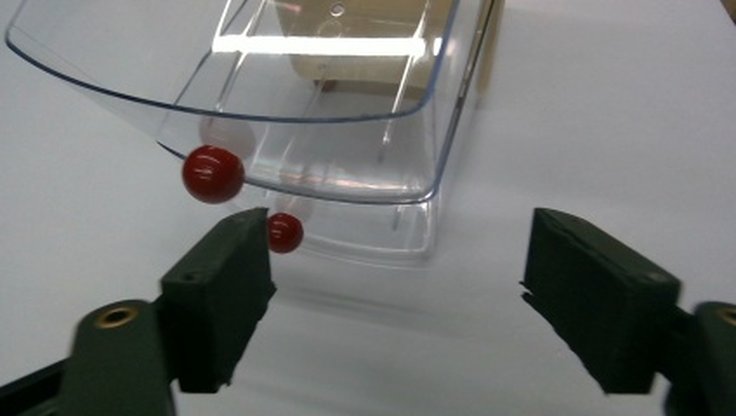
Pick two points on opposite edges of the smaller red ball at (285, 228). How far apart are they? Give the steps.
True size ≈ 1.6 cm
Edges: (285, 214), (285, 253)
Apparent size = 253 − 214 = 39 px
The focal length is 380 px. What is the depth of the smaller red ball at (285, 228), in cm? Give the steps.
Depth = focal length × true size / apparent size = 380 × 1.6 / 39 = 15.6 cm
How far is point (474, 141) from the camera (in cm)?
22.4
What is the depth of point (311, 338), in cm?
16.1
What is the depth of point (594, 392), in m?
0.138
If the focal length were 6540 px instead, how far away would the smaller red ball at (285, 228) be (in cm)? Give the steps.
Depth = focal length × true size / apparent size = 6540 × 1.6 / 39 = 268.3 cm
